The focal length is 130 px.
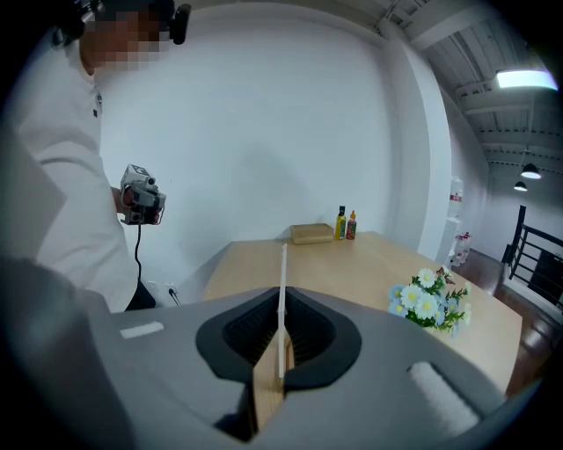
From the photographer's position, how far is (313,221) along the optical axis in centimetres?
83.2

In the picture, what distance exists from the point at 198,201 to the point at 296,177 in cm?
60.0

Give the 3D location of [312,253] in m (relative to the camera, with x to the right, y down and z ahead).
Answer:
(0.144, 0.148, 0.619)

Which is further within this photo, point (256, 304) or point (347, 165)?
point (347, 165)

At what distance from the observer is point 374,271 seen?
1.474ft

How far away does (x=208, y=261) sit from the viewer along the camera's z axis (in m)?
0.80

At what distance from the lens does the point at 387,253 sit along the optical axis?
570 mm

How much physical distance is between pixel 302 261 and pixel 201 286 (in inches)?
31.75

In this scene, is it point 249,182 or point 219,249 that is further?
point 219,249

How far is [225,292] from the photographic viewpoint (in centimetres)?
37.0

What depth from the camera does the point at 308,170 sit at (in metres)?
0.75

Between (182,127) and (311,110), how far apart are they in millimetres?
789

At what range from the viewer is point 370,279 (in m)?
0.40

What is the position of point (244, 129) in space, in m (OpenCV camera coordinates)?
(-0.212, -0.525, 0.645)

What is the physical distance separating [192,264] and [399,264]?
120.0 cm

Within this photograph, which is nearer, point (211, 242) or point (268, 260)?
point (268, 260)

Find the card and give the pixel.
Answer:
(283,289)

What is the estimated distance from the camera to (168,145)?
592 millimetres
